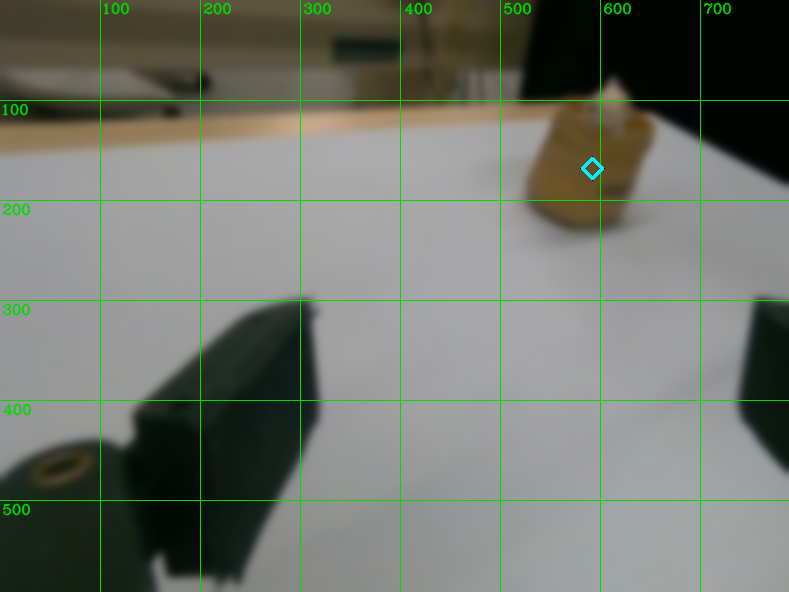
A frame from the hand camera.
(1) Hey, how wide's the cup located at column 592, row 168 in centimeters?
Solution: About 7.0 centimetres across.
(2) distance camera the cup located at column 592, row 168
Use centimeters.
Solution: Close to 37.6 centimetres.
